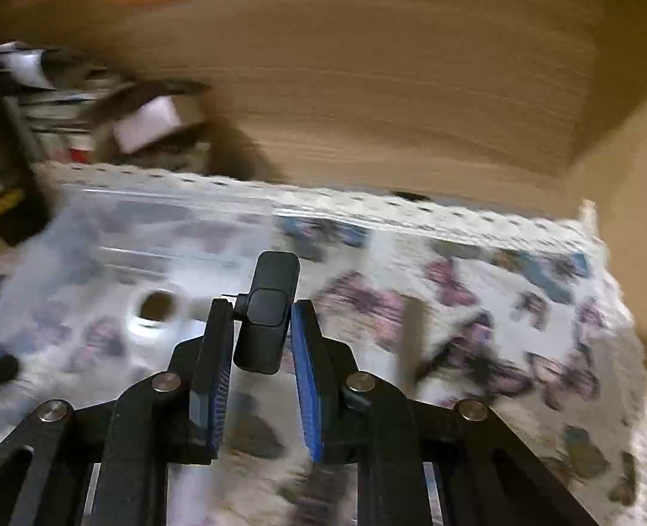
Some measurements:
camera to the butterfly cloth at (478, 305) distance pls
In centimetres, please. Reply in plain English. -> Somewhere near 29.0 centimeters.
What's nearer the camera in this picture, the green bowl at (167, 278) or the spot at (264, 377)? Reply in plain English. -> I don't see any green bowl in this image.
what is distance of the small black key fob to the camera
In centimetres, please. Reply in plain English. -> Close to 11.9 centimeters.
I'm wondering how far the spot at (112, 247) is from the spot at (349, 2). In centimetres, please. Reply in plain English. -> About 32.0 centimeters.
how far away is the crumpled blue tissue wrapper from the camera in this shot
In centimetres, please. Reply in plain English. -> I can't spot any crumpled blue tissue wrapper.
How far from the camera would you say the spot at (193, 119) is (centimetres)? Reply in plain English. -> 35.1 centimeters or so.
